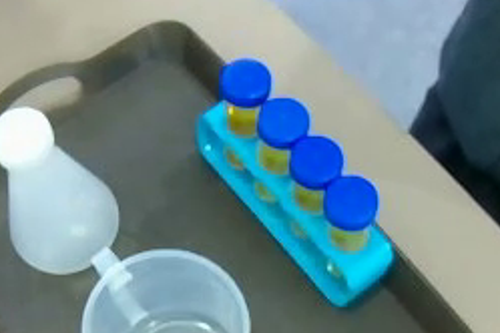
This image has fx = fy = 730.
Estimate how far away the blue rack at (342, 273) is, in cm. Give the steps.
Actual span ≈ 17.3 cm
Opposite edges: (203, 115), (372, 284)
Apparent span = √((372 - 203)² + (284 - 115)²) = 239 px
Depth = focal length · actual span / apparent span = 730 · 17.3 / 239 = 52.8 cm
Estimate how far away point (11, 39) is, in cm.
63.0
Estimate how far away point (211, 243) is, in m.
0.547
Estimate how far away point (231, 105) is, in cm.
48.2
